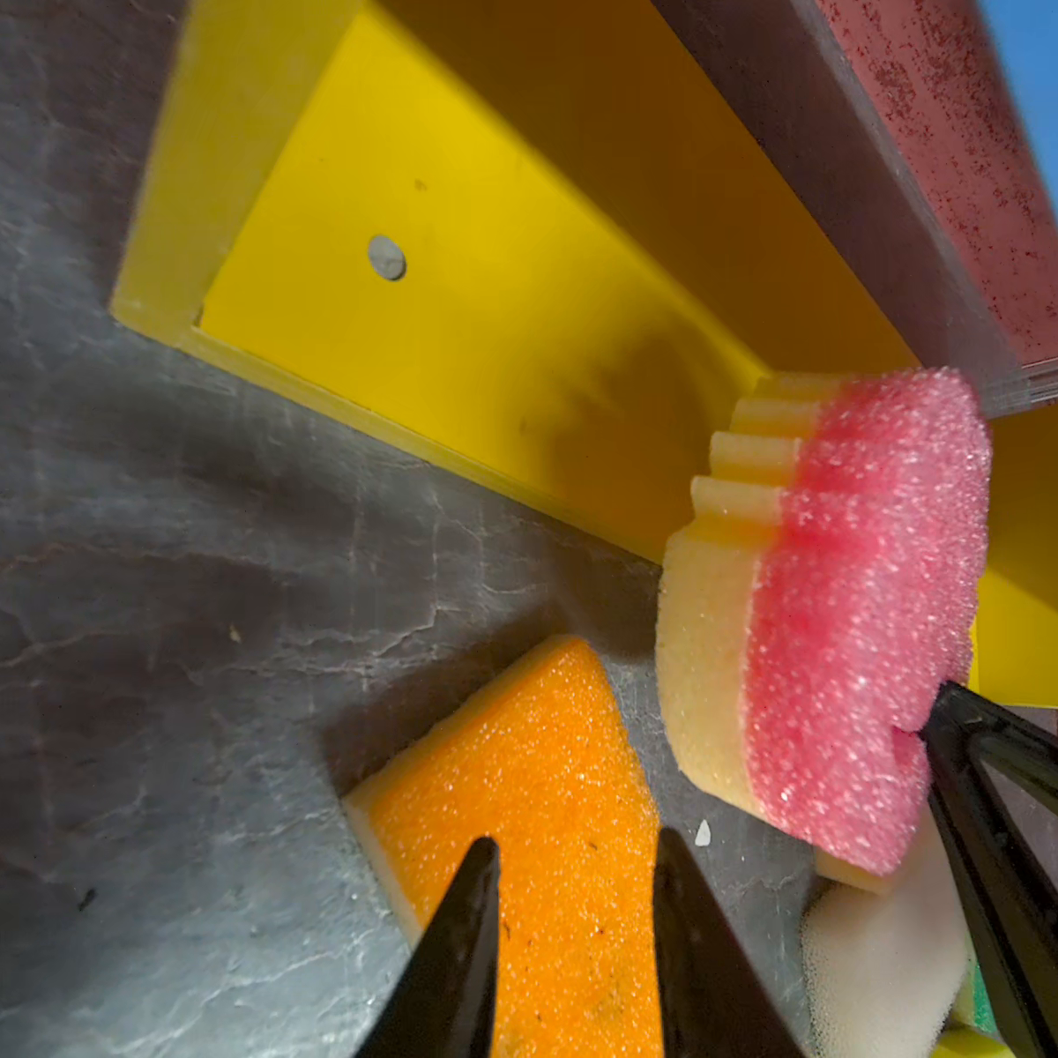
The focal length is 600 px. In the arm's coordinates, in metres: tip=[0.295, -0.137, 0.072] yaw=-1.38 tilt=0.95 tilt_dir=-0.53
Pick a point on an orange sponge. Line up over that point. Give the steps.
Orange sponge: at (527, 773)
Where the gripper would land: (425, 813)
Error right in the image ~ 0.027 m
Error up in the image ~ 0.004 m
Image right, in the arm's axes = (cos(yaw), sin(yaw)) = (cos(-1.38), sin(-1.38)) = (0.190, -0.982)
Image up, in the arm's axes = (-sin(yaw), cos(yaw)) = (0.982, 0.190)
Move = error right * image right + error up * image up = 0.027 * (0.190, -0.982) + 0.004 * (0.982, 0.190) = (0.009, -0.026) m
Goal = tip + move = (0.295, -0.137) + (0.009, -0.026) = (0.304, -0.163) m
Distance to move = sqrt(0.009**2 + (-0.026)**2) = 0.028 m
Already lined up (within 0.02 m)? 0.028 >= 0.02, so no
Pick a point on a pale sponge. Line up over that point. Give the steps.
Pale sponge: at (827, 556)
Where the gripper would land: (425, 813)
Error right in the image ~ 0.032 m
Error up in the image ~ 0.046 m
Image right, in the arm's axes = (cos(yaw), sin(yaw)) = (cos(-1.38), sin(-1.38)) = (0.190, -0.982)
Image up, in the arm's axes = (-sin(yaw), cos(yaw)) = (0.982, 0.190)
Move = error right * image right + error up * image up = 0.032 * (0.190, -0.982) + 0.046 * (0.982, 0.190) = (0.051, -0.023) m
Goal = tip + move = (0.295, -0.137) + (0.051, -0.023) = (0.346, -0.160) m
Distance to move = sqrt(0.051**2 + (-0.023)**2) = 0.056 m
Already lined up (within 0.02 m)? 0.056 >= 0.02, so no
